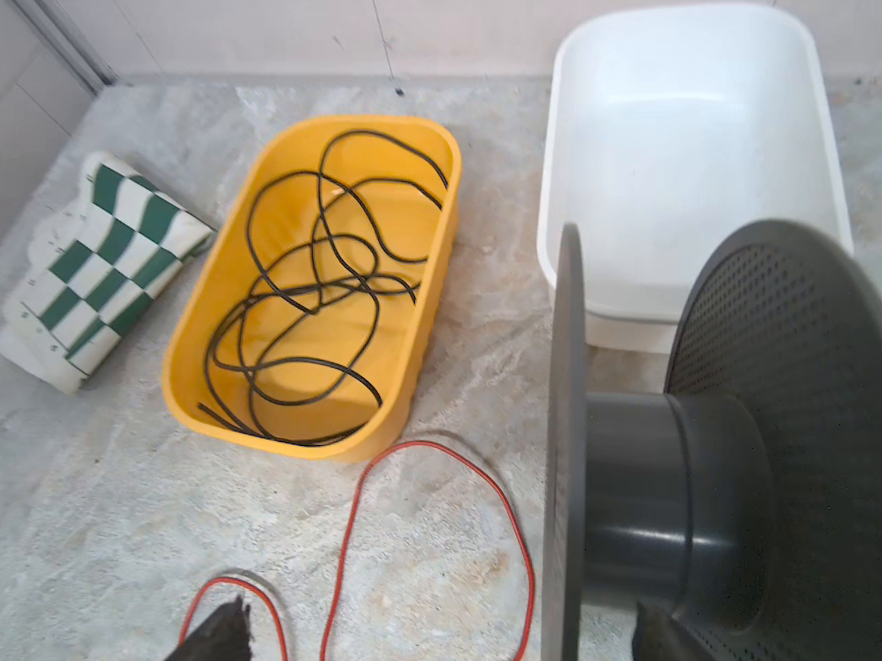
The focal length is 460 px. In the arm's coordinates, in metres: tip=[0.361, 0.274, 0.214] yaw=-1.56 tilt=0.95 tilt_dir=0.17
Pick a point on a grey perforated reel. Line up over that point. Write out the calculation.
Grey perforated reel: pixel (748, 510)
Going straight down, the gripper lands at: (502, 622)
Gap right in the picture ~ 0.085 m
Gap up in the picture ~ 0.029 m
Picture right, in the arm's axes = (cos(yaw), sin(yaw)) = (cos(-1.56), sin(-1.56)) = (0.011, -1.000)
Picture up, in the arm's axes = (-sin(yaw), cos(yaw)) = (1.000, 0.011)
Move = gap right * picture right + gap up * picture up = 0.085 * (0.011, -1.000) + 0.029 * (1.000, 0.011) = (0.030, -0.085) m
Target = tip + move = (0.361, 0.274) + (0.030, -0.085) = (0.391, 0.189) m
Distance to move = sqrt(0.030**2 + (-0.085)**2) = 0.090 m
Lined up already (within 0.02 m)? 0.090 >= 0.02, so no
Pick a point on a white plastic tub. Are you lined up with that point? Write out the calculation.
White plastic tub: pixel (689, 126)
Going straight down, the gripper lands at: (502, 622)
Gap right in the picture ~ 0.173 m
Gap up in the picture ~ 0.328 m
Picture right, in the arm's axes = (cos(yaw), sin(yaw)) = (cos(-1.56), sin(-1.56)) = (0.011, -1.000)
Picture up, in the arm's axes = (-sin(yaw), cos(yaw)) = (1.000, 0.011)
Move = gap right * picture right + gap up * picture up = 0.173 * (0.011, -1.000) + 0.328 * (1.000, 0.011) = (0.330, -0.169) m
Target = tip + move = (0.361, 0.274) + (0.330, -0.169) = (0.691, 0.105) m
Distance to move = sqrt(0.330**2 + (-0.169)**2) = 0.371 m
Lined up (within 0.02 m)? 0.371 >= 0.02, so no
